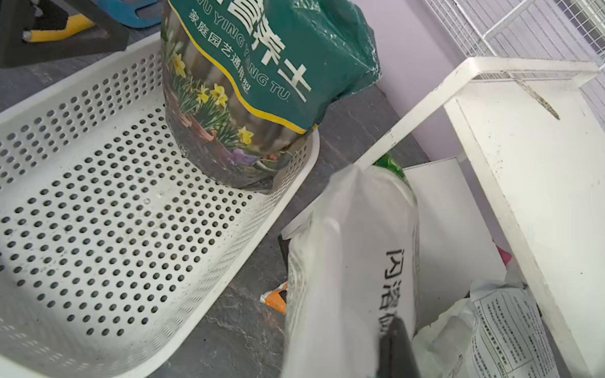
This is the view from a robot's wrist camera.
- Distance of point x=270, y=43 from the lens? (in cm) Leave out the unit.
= 27.7
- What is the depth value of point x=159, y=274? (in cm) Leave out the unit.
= 43.9
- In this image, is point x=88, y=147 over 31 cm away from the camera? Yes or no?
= Yes.
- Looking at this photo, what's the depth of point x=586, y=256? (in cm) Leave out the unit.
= 19.0
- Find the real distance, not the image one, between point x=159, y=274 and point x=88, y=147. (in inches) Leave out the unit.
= 6.1
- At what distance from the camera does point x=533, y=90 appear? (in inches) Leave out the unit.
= 9.5
